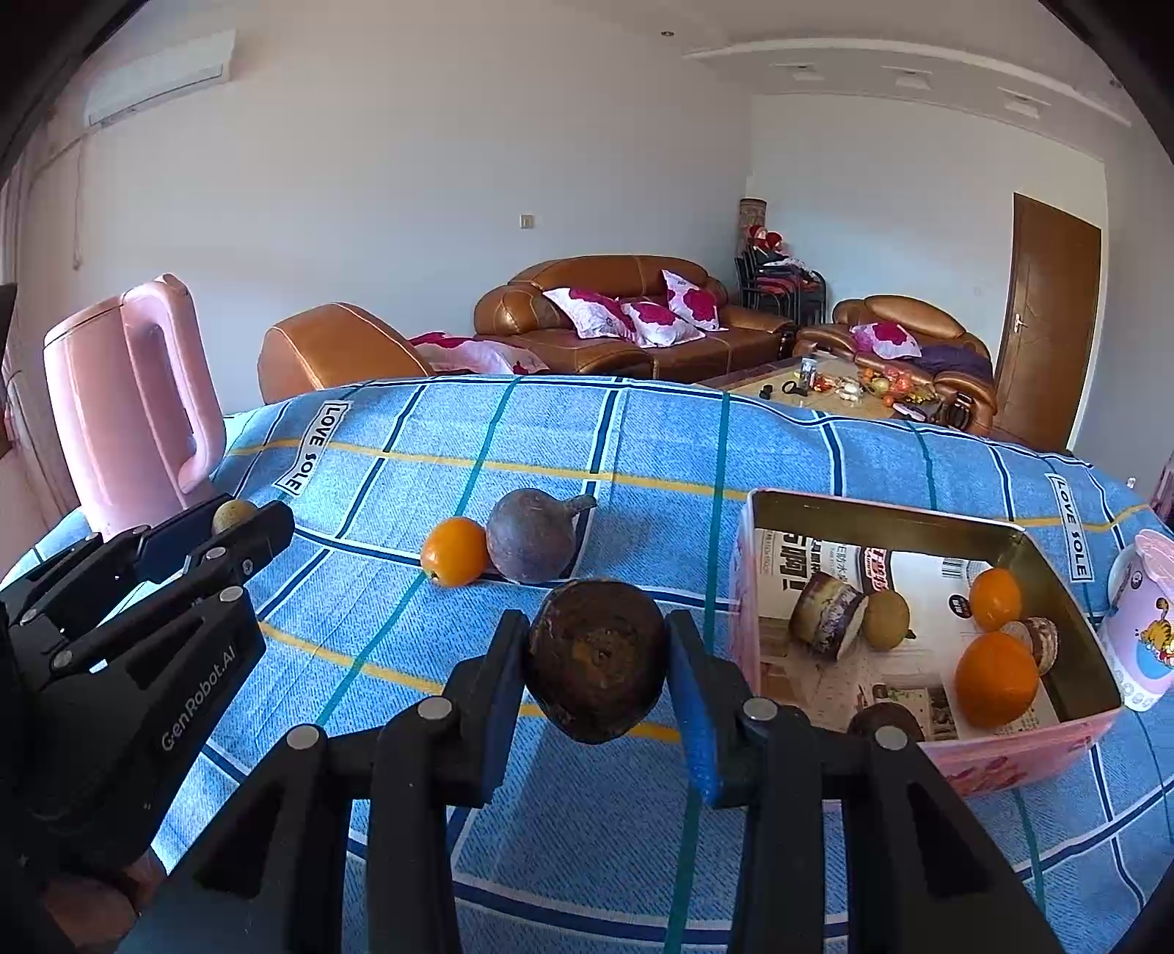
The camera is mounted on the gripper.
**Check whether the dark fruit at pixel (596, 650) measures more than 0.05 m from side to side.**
no

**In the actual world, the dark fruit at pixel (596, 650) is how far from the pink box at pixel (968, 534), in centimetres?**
about 25.3 cm

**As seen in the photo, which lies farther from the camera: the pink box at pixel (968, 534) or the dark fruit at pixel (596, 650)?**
the pink box

